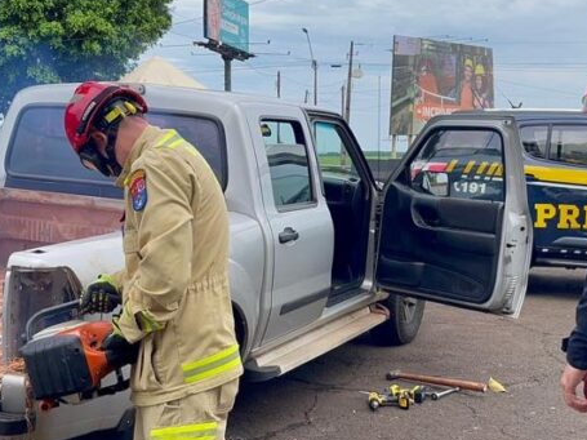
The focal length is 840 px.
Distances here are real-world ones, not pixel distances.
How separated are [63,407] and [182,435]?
32.1 inches

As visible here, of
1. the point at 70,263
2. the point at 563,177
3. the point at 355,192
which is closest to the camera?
the point at 70,263

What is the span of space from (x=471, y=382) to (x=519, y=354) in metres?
1.16

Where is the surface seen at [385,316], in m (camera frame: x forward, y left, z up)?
(6.13, -0.67, -0.71)

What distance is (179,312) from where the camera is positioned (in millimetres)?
2619

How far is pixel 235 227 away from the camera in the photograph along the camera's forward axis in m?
4.28

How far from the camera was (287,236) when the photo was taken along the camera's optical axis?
464cm

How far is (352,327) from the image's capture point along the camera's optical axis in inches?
224

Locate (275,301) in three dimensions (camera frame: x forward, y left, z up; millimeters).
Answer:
(4580, 98, -442)

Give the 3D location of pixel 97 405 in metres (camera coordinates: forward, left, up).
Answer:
(3.34, 0.77, -0.73)

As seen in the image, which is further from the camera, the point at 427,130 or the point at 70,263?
the point at 427,130

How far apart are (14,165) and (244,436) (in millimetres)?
2214

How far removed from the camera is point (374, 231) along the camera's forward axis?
5.69m

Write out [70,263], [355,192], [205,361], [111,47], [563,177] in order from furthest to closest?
1. [111,47]
2. [563,177]
3. [355,192]
4. [70,263]
5. [205,361]

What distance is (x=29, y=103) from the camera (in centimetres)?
520

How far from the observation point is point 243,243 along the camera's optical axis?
4.26 metres

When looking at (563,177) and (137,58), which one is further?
(137,58)

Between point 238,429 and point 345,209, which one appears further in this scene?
point 345,209

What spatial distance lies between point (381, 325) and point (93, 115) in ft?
14.5

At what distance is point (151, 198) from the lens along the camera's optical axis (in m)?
2.52

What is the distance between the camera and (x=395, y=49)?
132 ft

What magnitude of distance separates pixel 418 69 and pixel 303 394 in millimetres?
36711

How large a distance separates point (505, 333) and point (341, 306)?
2.44 m
